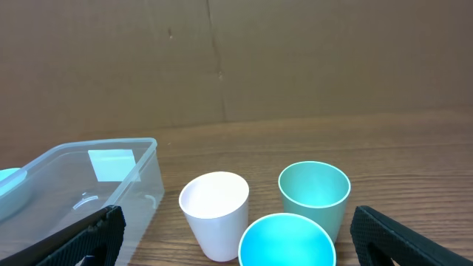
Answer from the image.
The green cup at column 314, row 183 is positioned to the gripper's right.
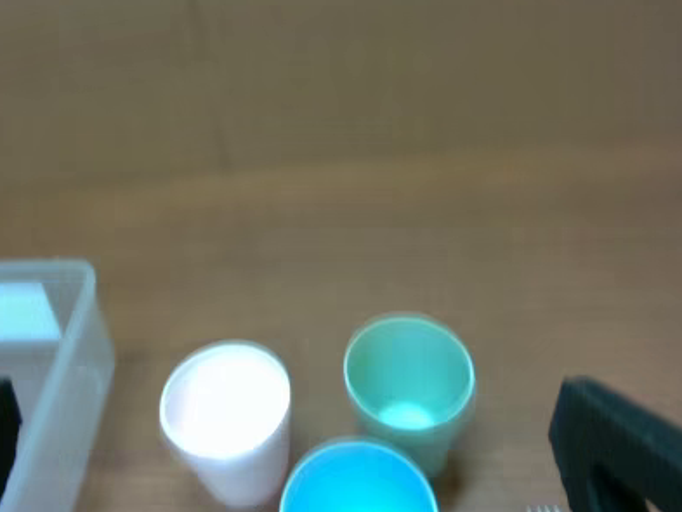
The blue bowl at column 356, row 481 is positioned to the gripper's right.
